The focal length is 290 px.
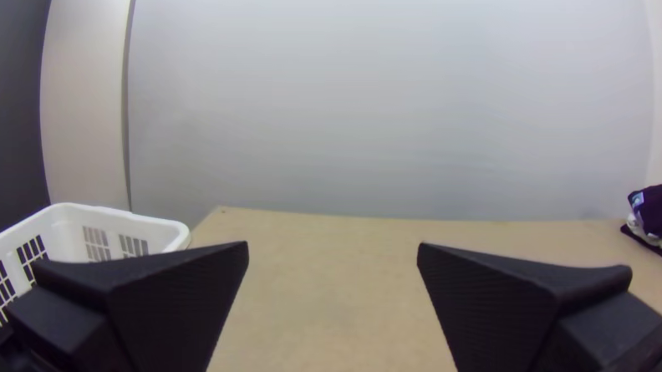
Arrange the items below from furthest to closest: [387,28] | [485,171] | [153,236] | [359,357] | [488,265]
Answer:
[485,171], [387,28], [153,236], [359,357], [488,265]

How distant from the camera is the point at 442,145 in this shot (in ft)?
2.11

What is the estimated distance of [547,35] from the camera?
53.9cm

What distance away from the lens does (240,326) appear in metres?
0.26

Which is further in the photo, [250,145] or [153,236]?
[250,145]

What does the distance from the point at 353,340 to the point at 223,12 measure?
718 millimetres

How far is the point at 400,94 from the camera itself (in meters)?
0.62

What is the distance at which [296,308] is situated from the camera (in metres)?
0.30

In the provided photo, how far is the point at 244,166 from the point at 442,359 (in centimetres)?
59.1

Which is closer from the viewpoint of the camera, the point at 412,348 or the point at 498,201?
the point at 412,348

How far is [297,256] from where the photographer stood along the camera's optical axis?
0.41 metres

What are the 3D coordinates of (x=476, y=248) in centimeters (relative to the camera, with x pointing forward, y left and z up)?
(44.3, -24.8, -10.9)

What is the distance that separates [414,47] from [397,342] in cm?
58.9

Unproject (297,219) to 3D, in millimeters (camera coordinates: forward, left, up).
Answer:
(537, 63, -63)

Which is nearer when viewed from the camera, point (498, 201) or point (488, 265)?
point (488, 265)

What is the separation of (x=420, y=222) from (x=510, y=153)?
1.108 ft

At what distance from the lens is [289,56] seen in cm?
60.4

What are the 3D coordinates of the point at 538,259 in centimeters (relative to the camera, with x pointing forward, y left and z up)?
(39.5, -36.1, -13.1)

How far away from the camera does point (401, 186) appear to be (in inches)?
26.53

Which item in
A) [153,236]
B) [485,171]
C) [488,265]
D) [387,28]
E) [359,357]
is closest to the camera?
[488,265]

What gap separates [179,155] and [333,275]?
0.54 metres

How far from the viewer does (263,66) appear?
61.2 cm

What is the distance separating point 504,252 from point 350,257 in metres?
0.27
